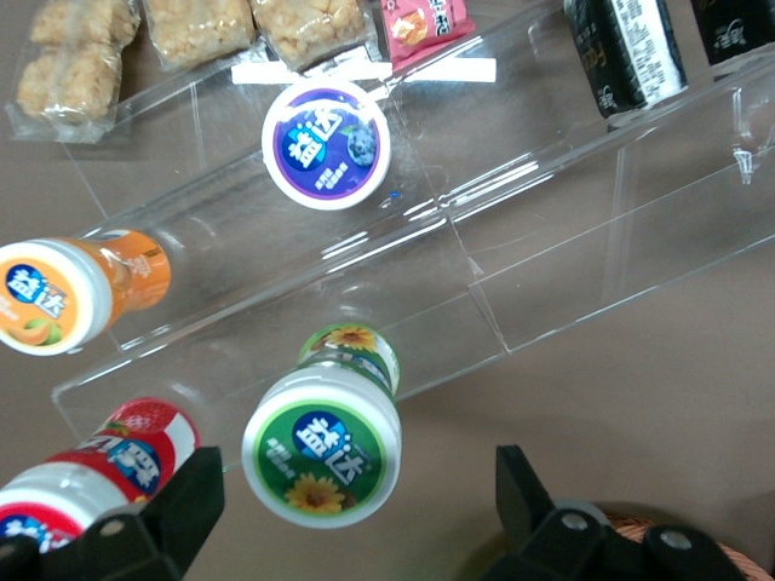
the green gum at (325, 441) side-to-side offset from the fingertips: 13 mm left
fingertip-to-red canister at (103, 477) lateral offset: 105 mm left
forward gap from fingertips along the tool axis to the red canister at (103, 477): 24 mm
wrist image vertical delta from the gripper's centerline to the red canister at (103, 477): 24 mm down
